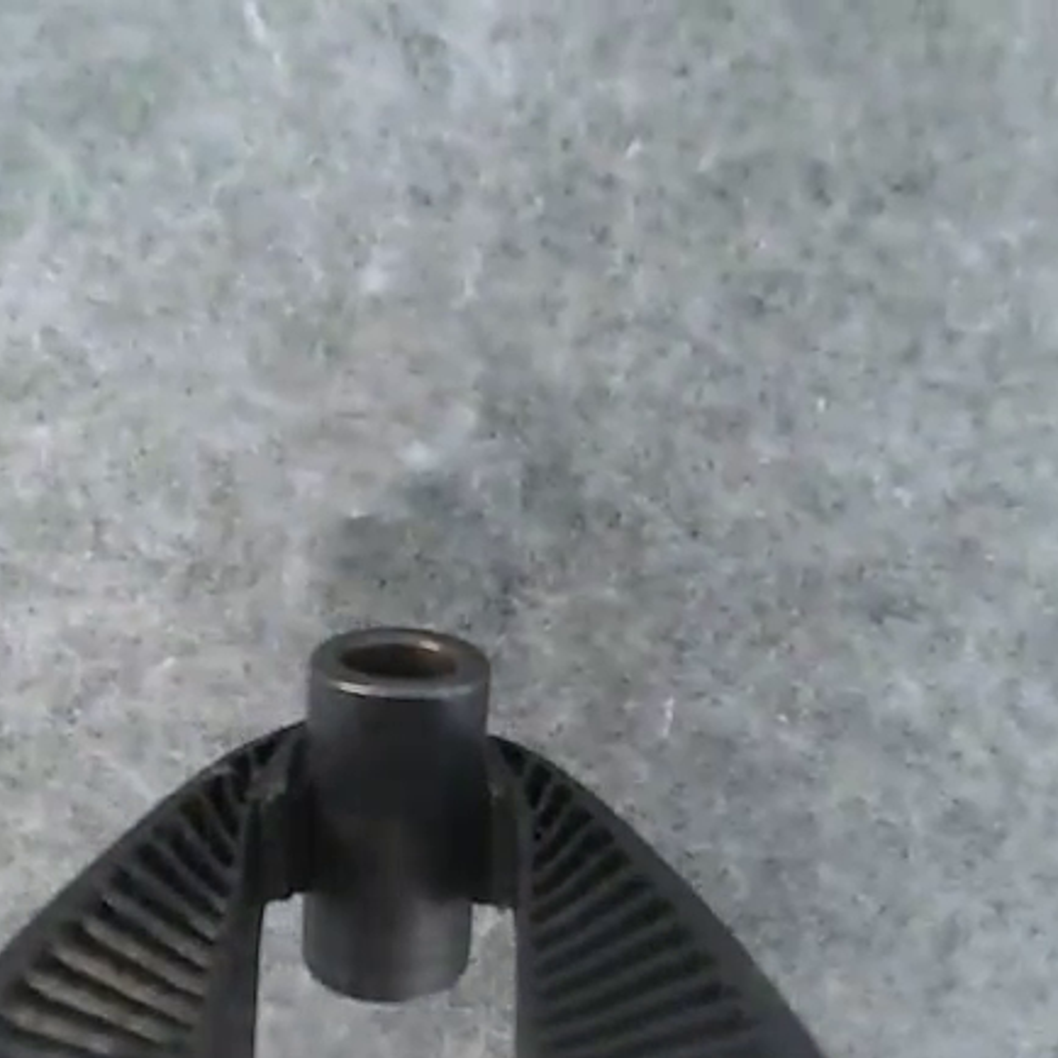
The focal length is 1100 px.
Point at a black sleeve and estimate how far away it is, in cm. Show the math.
Pixel: (388, 830)
Opposite edges: (389, 626), (403, 999)
Span in the image = sqrt((403 - 389)**2 + (999 - 626)**2) = 373 px
Actual span ~ 4.0 cm
Depth = focal length * actual span / span in the image = 1100 * 4.0 / 373 = 11.8 cm
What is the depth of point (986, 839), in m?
0.149
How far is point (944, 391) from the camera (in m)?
0.146
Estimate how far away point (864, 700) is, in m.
0.147
